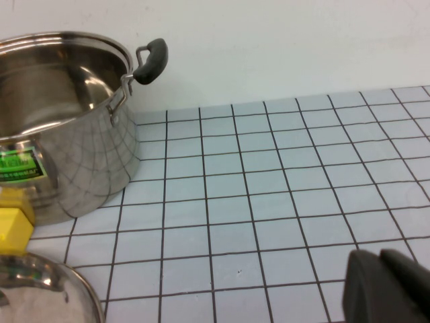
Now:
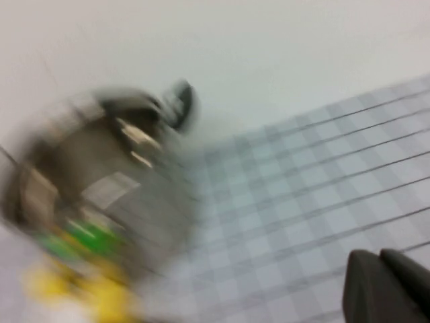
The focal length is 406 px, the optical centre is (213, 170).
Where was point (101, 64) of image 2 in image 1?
out of view
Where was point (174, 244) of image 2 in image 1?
[105, 194]
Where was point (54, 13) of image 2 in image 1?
out of view
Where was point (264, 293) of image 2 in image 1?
[187, 259]
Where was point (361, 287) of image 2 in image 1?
on the gripper
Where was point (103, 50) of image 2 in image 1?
out of view
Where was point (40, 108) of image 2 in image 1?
out of view
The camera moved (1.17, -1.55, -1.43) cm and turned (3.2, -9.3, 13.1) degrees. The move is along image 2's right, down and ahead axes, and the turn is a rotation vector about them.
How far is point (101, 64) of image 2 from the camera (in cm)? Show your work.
In image 1: out of view, so can't triangulate
Estimated depth ≈ 53.9 cm
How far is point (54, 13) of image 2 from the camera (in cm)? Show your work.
In image 1: out of view, so can't triangulate
Estimated depth ≈ 49.0 cm
